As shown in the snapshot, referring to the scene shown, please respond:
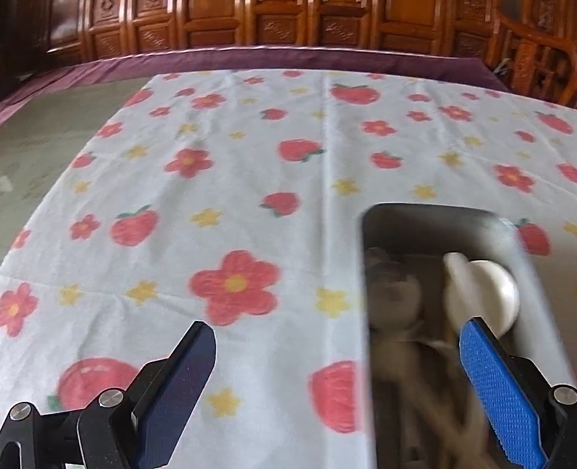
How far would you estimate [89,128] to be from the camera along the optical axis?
0.480 m

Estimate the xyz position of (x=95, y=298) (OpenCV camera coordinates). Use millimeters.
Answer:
(-161, 52, 260)

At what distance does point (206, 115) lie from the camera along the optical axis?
47.4 centimetres

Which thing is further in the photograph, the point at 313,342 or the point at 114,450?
the point at 313,342

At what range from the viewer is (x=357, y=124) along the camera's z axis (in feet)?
1.468

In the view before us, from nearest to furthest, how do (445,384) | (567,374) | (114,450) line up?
(114,450) → (567,374) → (445,384)

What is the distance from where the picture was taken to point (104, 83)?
629 millimetres

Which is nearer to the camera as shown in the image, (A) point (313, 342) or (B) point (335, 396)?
(B) point (335, 396)

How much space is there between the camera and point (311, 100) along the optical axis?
0.500 meters

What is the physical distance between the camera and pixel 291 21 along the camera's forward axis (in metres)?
1.090

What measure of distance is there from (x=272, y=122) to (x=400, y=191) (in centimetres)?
20.1

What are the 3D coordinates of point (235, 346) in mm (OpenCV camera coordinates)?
(-37, 76, 232)

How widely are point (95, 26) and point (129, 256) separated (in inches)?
54.36

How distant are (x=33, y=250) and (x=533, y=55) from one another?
3.943ft

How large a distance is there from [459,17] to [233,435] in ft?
4.463

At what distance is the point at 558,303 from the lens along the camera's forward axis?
23.5 centimetres

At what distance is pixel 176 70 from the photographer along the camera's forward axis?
96.5cm

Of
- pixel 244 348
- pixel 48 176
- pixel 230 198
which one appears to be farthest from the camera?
pixel 48 176

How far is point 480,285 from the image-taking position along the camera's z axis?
0.223 m

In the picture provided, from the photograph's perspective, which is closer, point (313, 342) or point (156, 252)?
point (313, 342)

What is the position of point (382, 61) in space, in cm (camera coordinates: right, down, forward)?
(27.8, -54.1, 98.5)

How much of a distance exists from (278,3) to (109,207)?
1067 mm

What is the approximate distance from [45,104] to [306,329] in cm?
73.1
